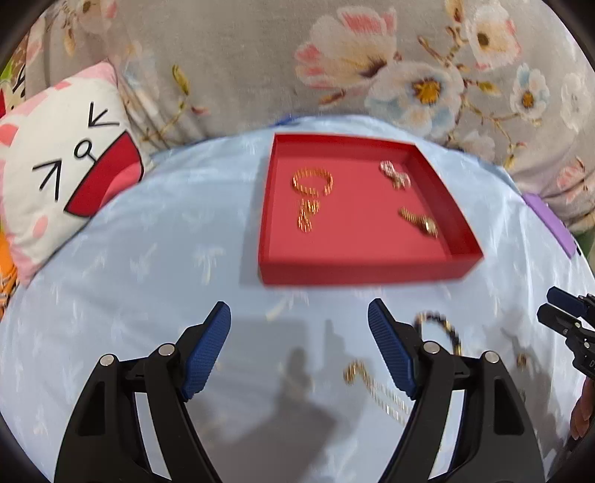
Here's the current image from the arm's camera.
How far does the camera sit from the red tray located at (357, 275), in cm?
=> 20.5 centimetres from the camera.
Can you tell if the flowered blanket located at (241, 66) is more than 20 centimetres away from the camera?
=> Yes.
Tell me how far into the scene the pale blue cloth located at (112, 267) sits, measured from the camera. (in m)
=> Somewhere near 0.222 metres.
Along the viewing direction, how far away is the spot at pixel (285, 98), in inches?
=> 14.9 inches or so.
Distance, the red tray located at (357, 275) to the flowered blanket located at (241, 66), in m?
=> ~0.391 metres
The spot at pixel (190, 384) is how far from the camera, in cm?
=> 6.0 centimetres.
